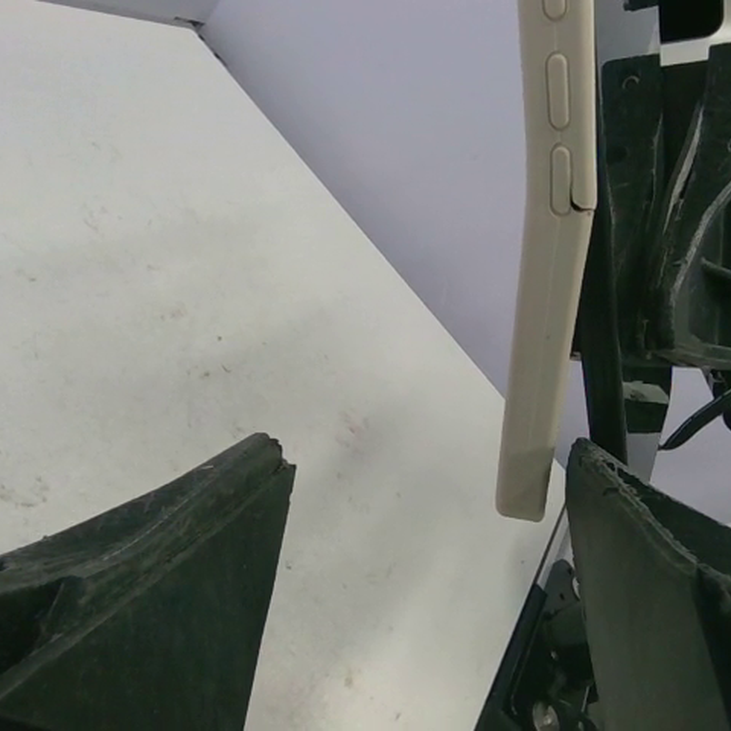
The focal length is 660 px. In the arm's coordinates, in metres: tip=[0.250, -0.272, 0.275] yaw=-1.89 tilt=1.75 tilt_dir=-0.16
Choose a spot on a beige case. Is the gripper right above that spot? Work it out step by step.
Beige case: pixel (549, 121)
Spot straight below the gripper: (421, 448)
Offset right in the image ≈ -0.032 m (measured in the arm's xy plane; from this camera angle, the point appears right of the landing spot)
Offset up in the image ≈ 0.004 m
Image right, in the arm's axes = (cos(yaw), sin(yaw)) = (cos(-1.89), sin(-1.89)) = (-0.314, -0.949)
Image up, in the arm's axes = (-sin(yaw), cos(yaw)) = (0.949, -0.314)
Move = offset right × image right + offset up × image up = -0.032 × (-0.314, -0.949) + 0.004 × (0.949, -0.314) = (0.014, 0.029) m
New position = tip + move = (0.250, -0.272) + (0.014, 0.029) = (0.264, -0.243) m
Distance to move = √(0.014² + 0.029²) = 0.032 m
Lined up (within 0.02 m)? 0.032 ≥ 0.02, so no
